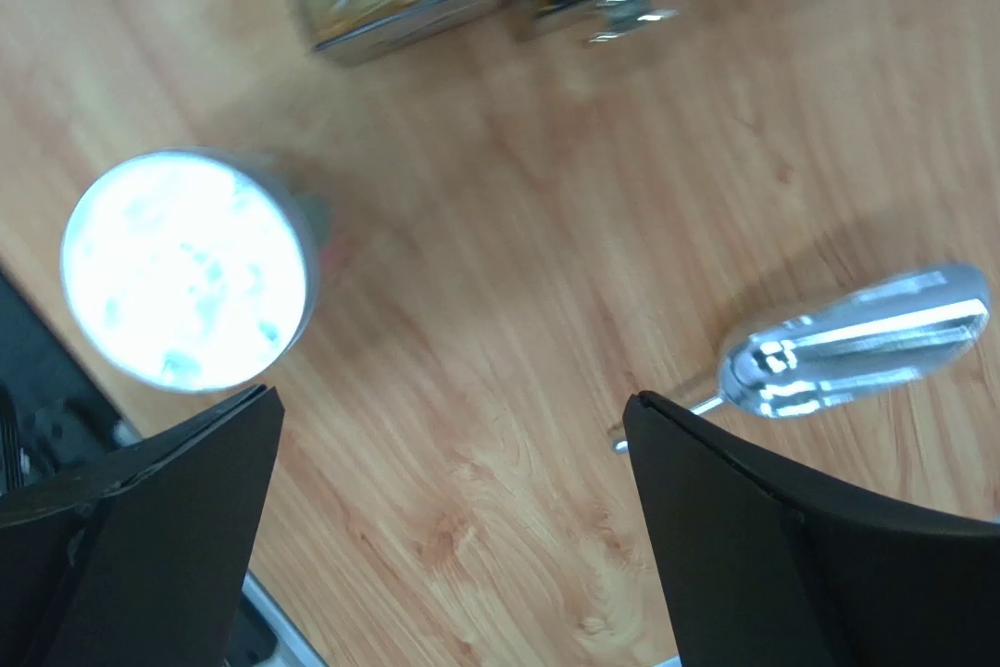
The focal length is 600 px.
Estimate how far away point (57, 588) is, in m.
0.068
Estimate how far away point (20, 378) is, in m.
0.319
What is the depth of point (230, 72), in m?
0.279
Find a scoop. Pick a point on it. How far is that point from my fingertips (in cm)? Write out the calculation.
Where the fingertips would meet: at (451, 401), depth ≈ 14.9 cm
Scoop: at (856, 341), depth ≈ 29.9 cm
Ahead = object depth − fingertip depth = 29.9 − 14.9 = 15.0 cm
Right of the fingertips ≈ 20.4 cm
Down from the fingertips ≈ -1.2 cm
Distance = √(ahead² + right² + down²) = √(15.0² + 20.4² + (-1.2)²) = 25.3 cm
